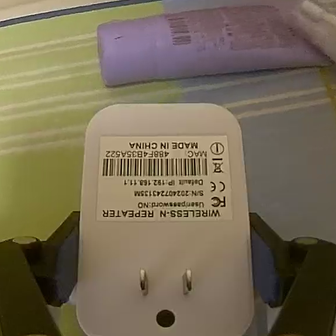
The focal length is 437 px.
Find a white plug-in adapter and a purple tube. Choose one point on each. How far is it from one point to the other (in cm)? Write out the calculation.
White plug-in adapter: pixel (162, 212), depth ≈ 13.6 cm
Purple tube: pixel (205, 41), depth ≈ 18.9 cm
Offset across the image ≈ 6.6 cm
Depth offset = 18.9 − 13.6 = 5.3 cm
Straight-line distance = √(offset across the image² + depth offset²) = √(6.6² + 5.3²) = 8.5 cm
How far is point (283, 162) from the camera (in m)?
0.185
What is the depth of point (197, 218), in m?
0.135
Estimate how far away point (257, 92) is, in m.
0.201
